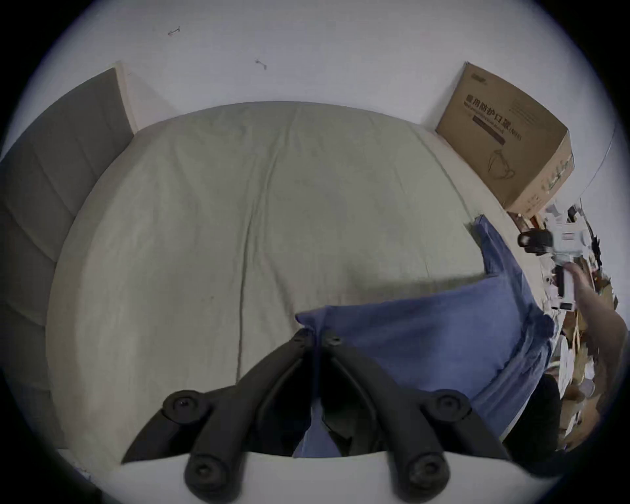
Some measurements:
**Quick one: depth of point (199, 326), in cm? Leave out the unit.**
17.7

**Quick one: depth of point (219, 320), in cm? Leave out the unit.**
18.6

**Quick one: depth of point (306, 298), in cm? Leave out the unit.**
21.5

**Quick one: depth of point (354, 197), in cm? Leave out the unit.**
31.4

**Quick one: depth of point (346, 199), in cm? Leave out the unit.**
30.7

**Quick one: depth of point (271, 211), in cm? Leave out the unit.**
27.2

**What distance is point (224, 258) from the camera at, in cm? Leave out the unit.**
22.4

